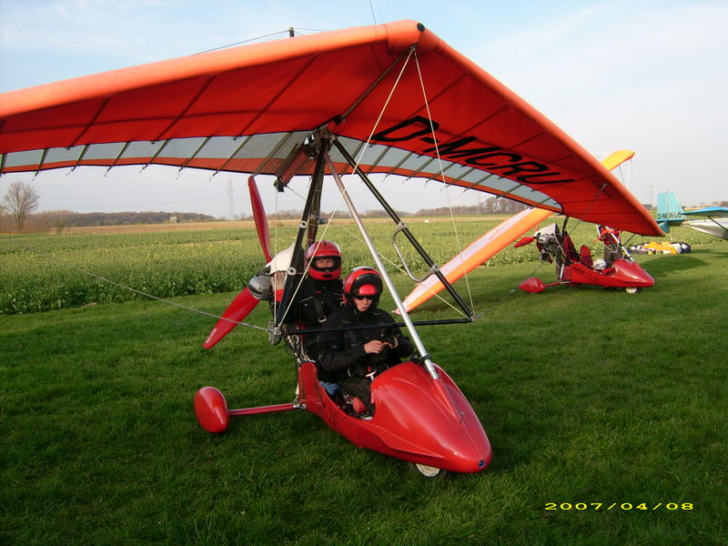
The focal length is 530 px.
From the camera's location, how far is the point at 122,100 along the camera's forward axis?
114 inches

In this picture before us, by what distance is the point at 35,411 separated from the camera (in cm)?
480

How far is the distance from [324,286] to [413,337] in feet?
5.16

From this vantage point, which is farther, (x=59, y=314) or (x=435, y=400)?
(x=59, y=314)

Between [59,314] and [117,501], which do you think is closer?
[117,501]

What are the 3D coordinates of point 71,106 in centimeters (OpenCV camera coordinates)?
(-150, -85, 274)

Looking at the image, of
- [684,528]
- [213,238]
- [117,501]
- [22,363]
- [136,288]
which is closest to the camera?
[684,528]

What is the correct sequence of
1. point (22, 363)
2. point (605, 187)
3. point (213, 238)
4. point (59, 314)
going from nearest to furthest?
point (605, 187) < point (22, 363) < point (59, 314) < point (213, 238)

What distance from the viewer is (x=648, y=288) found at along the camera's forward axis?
36.7 ft

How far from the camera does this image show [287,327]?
4191 millimetres

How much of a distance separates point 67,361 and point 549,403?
5557 millimetres

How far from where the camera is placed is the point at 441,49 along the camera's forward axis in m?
3.12

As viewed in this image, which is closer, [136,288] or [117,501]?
[117,501]

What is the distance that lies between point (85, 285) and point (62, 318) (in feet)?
8.17

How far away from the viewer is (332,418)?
3.81 meters

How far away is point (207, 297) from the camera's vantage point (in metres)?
12.7

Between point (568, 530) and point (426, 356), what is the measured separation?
1222 mm

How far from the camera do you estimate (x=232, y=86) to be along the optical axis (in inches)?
125

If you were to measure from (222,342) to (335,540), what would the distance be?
16.6 ft

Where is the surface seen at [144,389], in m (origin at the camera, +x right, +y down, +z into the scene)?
(-2.26, 1.19, 5.48)

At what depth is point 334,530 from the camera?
285cm

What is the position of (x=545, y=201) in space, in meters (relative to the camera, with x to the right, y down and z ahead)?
(2.22, -0.88, 6.54)

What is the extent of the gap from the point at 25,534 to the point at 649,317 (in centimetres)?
815
